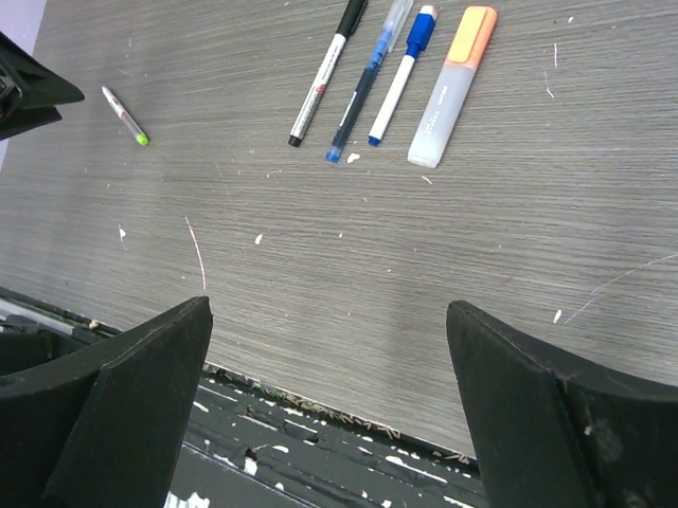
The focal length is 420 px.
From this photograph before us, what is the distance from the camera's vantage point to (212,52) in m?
0.432

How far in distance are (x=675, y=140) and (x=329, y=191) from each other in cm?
22.2

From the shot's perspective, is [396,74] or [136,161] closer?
[396,74]

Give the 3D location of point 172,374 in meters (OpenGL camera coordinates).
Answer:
(-0.045, -0.032, -0.115)

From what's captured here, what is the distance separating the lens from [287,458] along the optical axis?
314 mm

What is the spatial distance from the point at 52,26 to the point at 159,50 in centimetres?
27.3

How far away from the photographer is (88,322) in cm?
45.8

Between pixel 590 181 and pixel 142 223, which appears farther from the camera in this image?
pixel 142 223

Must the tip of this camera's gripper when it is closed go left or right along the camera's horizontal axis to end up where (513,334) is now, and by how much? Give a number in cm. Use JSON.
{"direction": "right", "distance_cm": 4.8}

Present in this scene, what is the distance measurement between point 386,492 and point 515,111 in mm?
270

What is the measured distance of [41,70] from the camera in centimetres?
37.9

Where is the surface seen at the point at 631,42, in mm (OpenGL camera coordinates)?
(183, 132, -252)

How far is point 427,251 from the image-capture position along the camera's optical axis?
0.291 m

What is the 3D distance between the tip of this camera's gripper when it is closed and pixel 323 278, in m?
0.176

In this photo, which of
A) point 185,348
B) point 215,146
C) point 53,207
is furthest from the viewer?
point 53,207

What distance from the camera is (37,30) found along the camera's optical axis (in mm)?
641

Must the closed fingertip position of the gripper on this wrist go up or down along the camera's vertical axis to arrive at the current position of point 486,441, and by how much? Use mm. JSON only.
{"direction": "down", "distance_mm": 32}

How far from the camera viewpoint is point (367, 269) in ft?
1.015

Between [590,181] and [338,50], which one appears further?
[338,50]

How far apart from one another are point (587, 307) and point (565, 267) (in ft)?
0.086

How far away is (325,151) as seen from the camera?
34.4cm

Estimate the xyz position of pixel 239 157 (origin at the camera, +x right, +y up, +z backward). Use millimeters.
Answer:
(-87, 95, -389)

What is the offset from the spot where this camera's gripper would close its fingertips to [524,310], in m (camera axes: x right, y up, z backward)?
(0.120, -0.014, -0.106)

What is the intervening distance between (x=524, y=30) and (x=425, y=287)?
0.190 metres

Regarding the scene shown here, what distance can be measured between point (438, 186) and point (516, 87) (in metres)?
0.084

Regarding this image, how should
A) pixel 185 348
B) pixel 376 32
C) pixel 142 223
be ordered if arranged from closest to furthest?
pixel 185 348 < pixel 376 32 < pixel 142 223

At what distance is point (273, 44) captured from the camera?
39.3 cm
